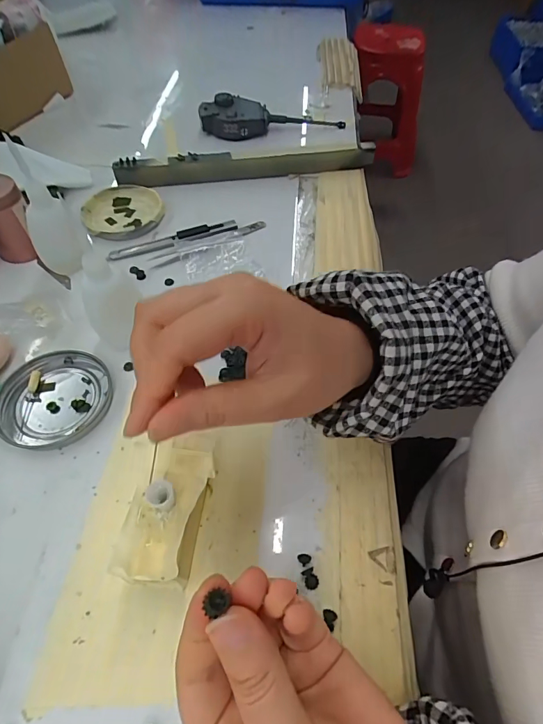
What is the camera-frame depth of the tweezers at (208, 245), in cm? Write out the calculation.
Edges: (151, 265), (266, 224)
Actual span parallel to the image plane ≈ 12.1 cm
Apparent span = √((266 - 151)² + (265 - 224)²) = 122 px
Focal length ≈ 400 px
Distance from the camera = focal length × actual span / apparent span = 400 × 12.1 / 122 = 39.7 cm
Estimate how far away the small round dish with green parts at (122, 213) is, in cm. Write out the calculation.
Edges: (80, 214), (164, 214)
Actual span parallel to the image plane ≈ 8.9 cm
Apparent span = 164 - 80 = 84 px
Distance from the camera = focal length × actual span / apparent span = 400 × 8.9 / 84 = 42.4 cm
